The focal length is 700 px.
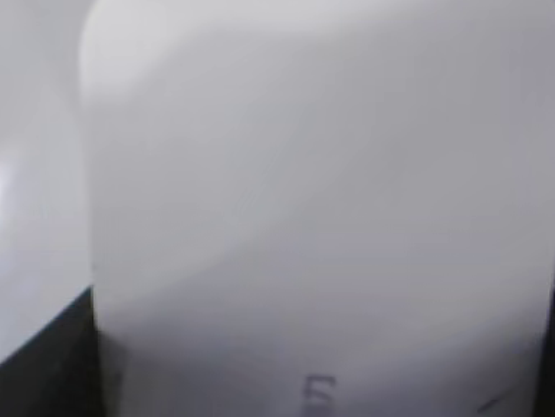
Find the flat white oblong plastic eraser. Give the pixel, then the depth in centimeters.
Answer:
(317,179), 8.7 centimeters

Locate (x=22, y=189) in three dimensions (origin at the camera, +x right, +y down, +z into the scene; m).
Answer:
(-0.046, -0.004, 0.131)

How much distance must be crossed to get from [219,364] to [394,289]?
0.085 ft

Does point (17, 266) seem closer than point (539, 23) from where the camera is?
No

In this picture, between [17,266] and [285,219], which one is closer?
[285,219]

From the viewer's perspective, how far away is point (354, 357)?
0.311 ft

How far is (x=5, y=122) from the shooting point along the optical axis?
0.125 meters

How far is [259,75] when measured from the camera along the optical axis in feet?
0.276

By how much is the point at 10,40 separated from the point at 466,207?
0.080m

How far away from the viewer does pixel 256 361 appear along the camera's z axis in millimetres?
96

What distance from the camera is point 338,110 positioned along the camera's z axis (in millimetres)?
84

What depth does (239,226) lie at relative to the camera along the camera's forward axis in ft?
0.296

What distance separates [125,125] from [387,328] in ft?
0.139

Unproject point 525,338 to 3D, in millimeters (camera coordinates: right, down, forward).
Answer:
(33, 17, 92)

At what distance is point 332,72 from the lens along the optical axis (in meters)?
0.083

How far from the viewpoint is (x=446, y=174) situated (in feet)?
0.280
